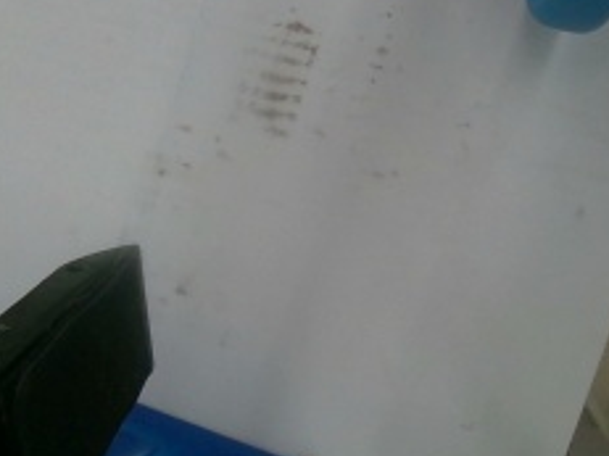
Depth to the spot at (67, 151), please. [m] About 0.380 m
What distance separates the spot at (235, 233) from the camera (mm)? About 364 mm
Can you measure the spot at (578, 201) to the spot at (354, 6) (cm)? About 18.1 cm
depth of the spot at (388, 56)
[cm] About 34.9 cm
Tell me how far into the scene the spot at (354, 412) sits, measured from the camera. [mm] About 353 mm
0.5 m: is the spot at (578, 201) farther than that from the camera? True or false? False
